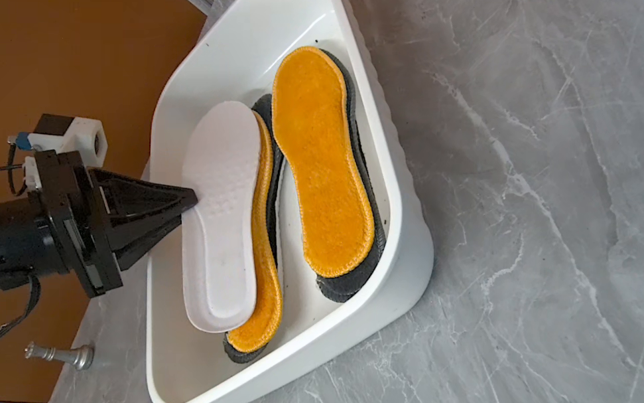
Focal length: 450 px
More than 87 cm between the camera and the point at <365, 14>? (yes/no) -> no
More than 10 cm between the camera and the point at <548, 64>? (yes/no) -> yes
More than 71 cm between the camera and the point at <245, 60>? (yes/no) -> no
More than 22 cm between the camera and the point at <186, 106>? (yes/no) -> yes
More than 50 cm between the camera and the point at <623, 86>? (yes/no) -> no
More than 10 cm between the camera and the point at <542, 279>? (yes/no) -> yes
